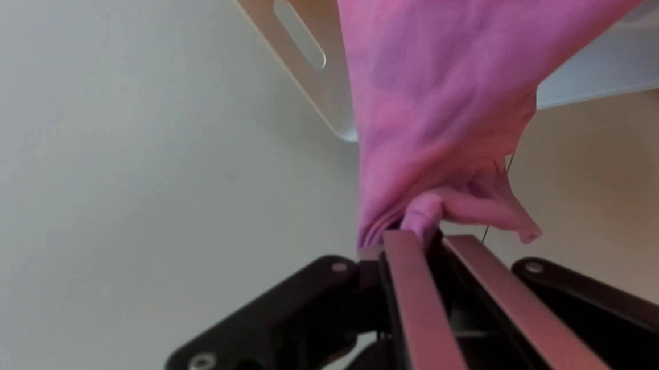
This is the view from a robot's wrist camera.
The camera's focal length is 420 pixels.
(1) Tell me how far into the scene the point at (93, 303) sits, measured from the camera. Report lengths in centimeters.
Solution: It's about 61.6 centimeters away.
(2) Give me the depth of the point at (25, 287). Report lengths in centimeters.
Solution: Around 59.2 centimeters.
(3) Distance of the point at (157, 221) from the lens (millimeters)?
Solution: The depth is 641 millimeters.
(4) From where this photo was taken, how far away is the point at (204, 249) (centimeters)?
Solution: That's 65.5 centimeters.
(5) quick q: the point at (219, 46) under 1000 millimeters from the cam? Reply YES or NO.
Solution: YES.
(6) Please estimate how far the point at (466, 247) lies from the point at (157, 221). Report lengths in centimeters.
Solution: That's roughly 59.4 centimeters.
